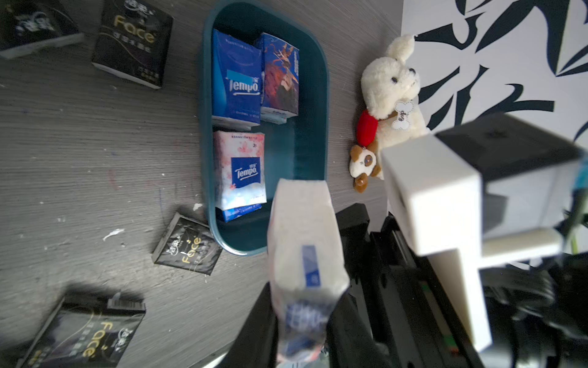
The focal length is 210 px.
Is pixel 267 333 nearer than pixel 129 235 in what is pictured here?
Yes

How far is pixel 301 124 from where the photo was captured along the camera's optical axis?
311 mm

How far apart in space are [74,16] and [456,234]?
28.7 cm

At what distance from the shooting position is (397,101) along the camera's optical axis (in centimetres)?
40.8

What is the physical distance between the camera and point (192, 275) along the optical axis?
24.9 cm

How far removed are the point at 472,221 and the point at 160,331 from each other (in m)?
0.308

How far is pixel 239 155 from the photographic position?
209 millimetres

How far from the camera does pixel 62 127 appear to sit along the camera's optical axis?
0.167 m

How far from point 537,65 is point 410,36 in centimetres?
27.7

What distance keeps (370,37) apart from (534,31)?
33.8 cm

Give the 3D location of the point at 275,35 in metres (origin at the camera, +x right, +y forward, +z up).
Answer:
(-0.027, 0.243, 0.157)

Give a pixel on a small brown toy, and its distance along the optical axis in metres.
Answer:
(364, 165), 0.435 metres

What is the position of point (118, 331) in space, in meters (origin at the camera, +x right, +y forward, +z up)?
(-0.164, 0.187, -0.132)

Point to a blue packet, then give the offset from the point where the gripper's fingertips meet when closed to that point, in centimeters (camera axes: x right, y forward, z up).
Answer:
(236,76), offset (-6.0, 10.3, 14.2)

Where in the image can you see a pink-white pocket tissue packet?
[302,239]

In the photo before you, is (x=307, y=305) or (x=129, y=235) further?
(x=129, y=235)

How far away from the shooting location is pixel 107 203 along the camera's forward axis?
0.624ft

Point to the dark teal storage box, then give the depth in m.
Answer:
(321, 95), 0.284 m

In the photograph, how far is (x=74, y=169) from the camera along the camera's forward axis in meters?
0.174

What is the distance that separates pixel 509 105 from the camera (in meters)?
0.471

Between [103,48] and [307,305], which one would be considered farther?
[103,48]
